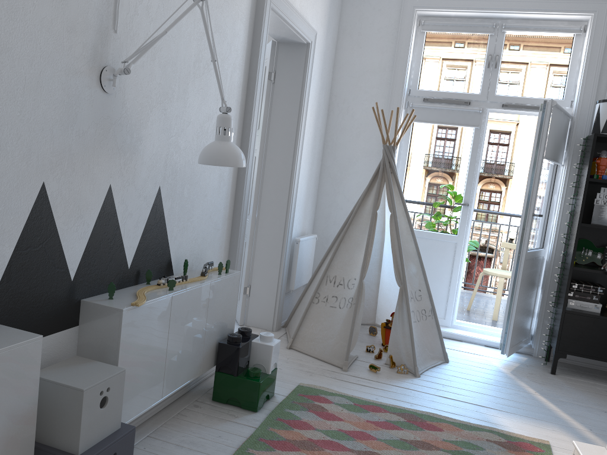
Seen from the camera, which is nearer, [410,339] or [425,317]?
[410,339]

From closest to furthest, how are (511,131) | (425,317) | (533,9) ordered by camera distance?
(425,317), (533,9), (511,131)

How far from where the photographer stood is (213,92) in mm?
2526

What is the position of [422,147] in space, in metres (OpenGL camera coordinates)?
(0.99, 0.70, -4.36)

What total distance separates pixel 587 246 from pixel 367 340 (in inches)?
68.4

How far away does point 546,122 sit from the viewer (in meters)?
3.54

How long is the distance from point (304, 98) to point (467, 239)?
1.80 metres

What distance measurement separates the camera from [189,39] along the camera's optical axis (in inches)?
89.3

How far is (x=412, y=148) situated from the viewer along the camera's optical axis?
4.39 meters

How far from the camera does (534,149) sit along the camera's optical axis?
3.61 m

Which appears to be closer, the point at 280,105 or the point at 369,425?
the point at 369,425

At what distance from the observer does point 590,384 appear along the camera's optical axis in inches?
140

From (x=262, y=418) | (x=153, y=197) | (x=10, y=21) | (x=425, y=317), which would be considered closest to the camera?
(x=10, y=21)

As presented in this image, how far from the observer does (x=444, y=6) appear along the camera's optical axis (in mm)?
4078

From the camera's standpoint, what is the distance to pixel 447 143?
430 centimetres

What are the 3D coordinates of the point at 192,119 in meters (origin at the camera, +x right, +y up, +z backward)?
(-0.50, 0.51, -2.39)

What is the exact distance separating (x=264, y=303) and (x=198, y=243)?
1.33 metres

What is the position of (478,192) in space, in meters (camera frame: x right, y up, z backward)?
(8.45, 1.88, -25.34)

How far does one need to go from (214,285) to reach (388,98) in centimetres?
253

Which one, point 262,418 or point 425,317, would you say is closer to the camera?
point 262,418

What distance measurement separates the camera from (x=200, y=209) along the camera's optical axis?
2579 mm

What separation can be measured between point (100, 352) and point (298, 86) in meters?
2.41

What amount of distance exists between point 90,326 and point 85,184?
0.50 meters
